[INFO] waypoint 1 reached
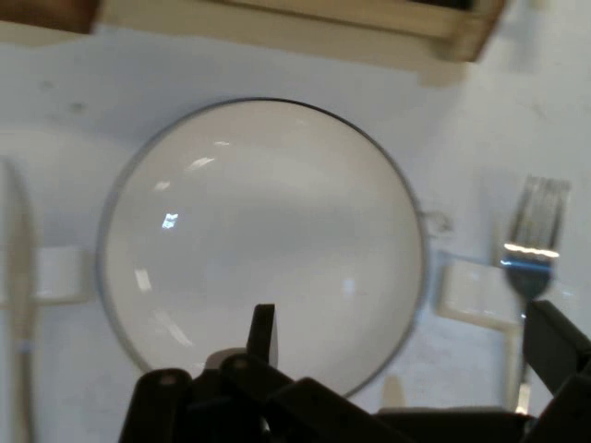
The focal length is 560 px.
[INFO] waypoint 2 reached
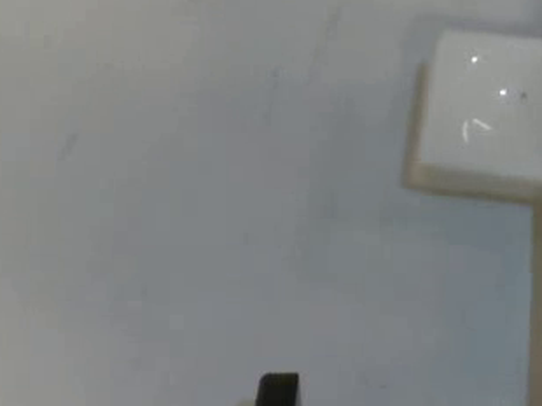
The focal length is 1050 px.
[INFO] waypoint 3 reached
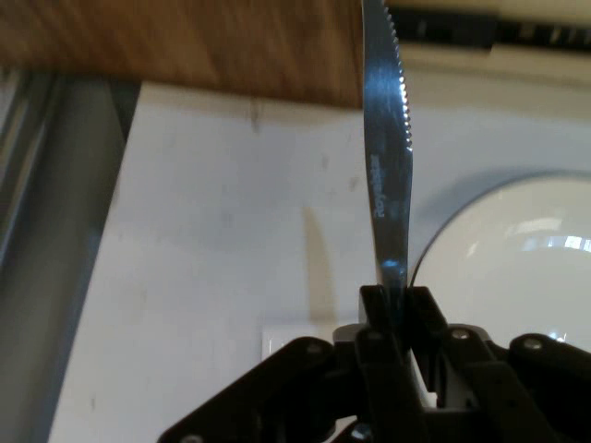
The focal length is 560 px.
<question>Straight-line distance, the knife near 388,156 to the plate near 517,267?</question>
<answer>It's about 0.210 meters.</answer>
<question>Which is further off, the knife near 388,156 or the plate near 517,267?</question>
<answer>The plate.</answer>
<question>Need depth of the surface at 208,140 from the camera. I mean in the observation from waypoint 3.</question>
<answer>It's about 0.432 meters away.</answer>
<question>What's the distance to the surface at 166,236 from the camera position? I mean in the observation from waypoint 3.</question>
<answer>I'd estimate 0.411 meters.</answer>
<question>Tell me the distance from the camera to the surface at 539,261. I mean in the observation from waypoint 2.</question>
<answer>The surface at 539,261 sits about 0.225 meters away.</answer>
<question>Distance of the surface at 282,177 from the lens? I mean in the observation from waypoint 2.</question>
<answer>Roughly 0.241 meters from the viewpoint.</answer>
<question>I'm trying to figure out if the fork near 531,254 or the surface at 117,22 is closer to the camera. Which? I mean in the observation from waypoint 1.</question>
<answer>Closer: the fork near 531,254</answer>
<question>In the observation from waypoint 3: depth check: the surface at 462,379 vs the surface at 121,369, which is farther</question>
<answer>The surface at 121,369, by depth.</answer>
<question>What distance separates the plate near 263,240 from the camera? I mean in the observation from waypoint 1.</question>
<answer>The camera is 0.338 meters from the plate near 263,240.</answer>
